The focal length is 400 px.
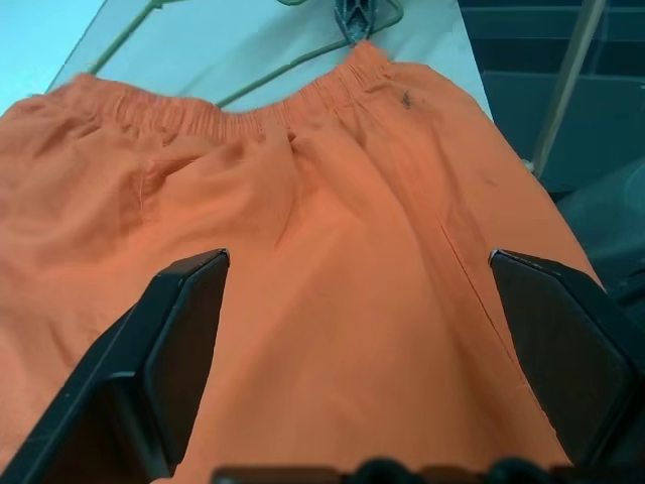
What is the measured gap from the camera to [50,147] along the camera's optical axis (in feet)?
0.841

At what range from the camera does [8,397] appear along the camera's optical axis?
183mm

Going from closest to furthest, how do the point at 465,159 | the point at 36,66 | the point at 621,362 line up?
the point at 621,362, the point at 465,159, the point at 36,66

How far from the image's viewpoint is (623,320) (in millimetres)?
66

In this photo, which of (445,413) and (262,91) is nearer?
(445,413)

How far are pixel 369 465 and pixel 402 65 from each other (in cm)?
26.3

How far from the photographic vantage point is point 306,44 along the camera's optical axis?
318 mm

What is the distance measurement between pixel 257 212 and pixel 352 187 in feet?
0.171

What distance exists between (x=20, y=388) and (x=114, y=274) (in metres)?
0.067

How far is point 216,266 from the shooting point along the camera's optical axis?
92 mm

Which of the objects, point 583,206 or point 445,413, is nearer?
point 445,413

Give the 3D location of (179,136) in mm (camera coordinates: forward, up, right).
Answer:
(258, 71, -94)

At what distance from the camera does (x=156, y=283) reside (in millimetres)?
78

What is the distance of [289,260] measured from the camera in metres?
0.198

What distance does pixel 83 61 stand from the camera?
0.390m

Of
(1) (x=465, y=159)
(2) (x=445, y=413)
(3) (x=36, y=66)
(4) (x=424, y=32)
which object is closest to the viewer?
(2) (x=445, y=413)

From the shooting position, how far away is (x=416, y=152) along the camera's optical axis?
0.217 meters

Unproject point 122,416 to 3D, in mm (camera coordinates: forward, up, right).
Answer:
(61, -27, -31)

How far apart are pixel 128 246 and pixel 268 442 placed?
0.447ft

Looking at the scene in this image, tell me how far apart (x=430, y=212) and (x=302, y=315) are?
8.2 centimetres

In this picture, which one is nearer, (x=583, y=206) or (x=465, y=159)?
(x=465, y=159)

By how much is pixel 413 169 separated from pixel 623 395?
165 millimetres

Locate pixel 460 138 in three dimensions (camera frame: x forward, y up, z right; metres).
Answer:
(0.215, 0.058, 0.075)
